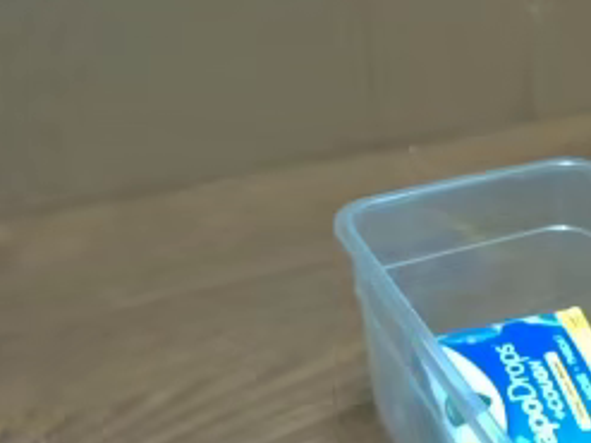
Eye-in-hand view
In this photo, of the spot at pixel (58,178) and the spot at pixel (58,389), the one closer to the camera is the spot at pixel (58,389).
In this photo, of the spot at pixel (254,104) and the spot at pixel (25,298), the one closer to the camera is the spot at pixel (25,298).
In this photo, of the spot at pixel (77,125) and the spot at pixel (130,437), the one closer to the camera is the spot at pixel (130,437).
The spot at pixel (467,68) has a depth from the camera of 640 mm.
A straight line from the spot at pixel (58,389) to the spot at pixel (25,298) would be 103 mm long.
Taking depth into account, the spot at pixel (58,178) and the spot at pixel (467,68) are 328 mm apart.
